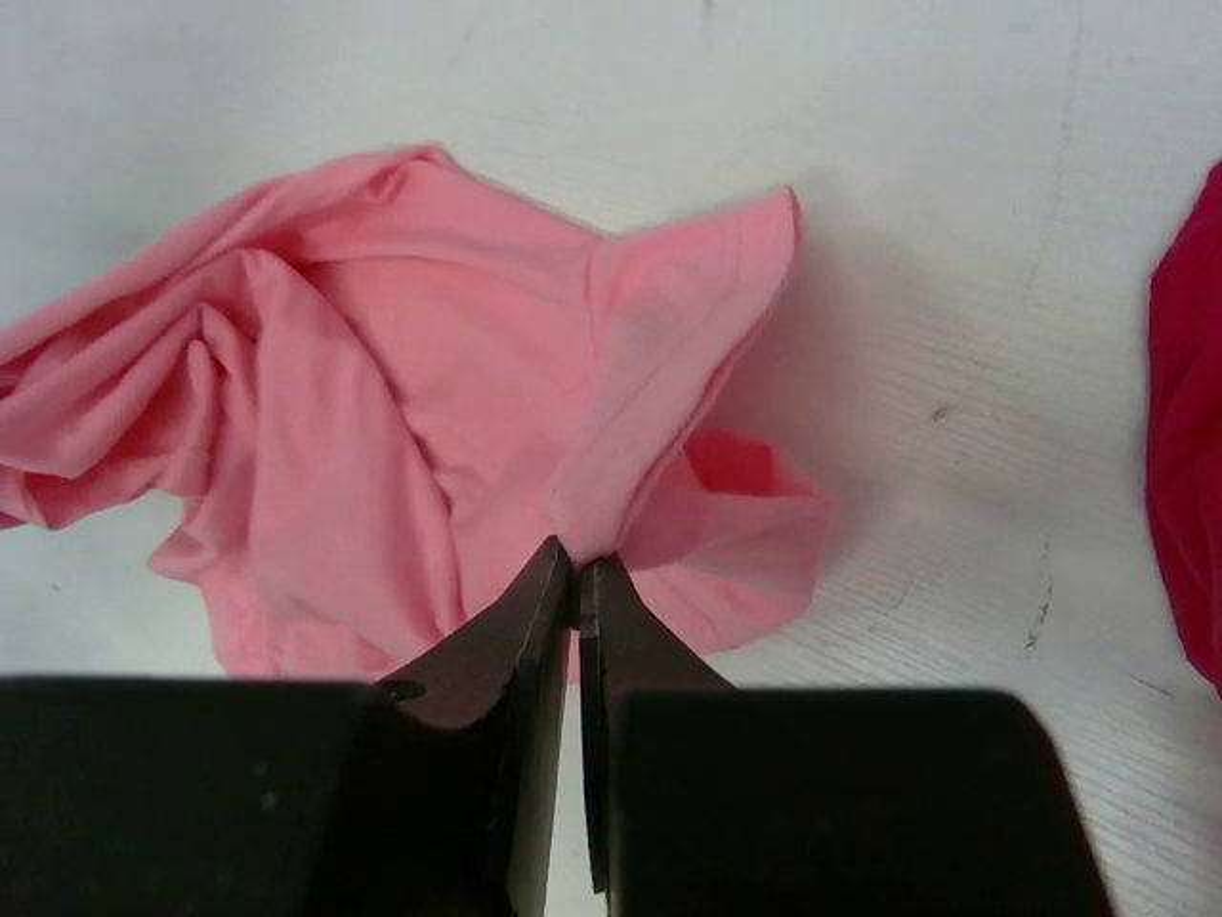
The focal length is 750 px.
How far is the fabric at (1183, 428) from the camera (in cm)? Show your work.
Real size ~ 11.1 cm
Edges: (1183, 226), (1183, 646)
Size in pixels = 646 - 226 = 420 px
Distance = focal length * real size / size in pixels = 750 * 11.1 / 420 = 19.8 cm
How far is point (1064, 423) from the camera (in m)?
0.21
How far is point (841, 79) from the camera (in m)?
0.24
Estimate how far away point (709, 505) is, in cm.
16.8
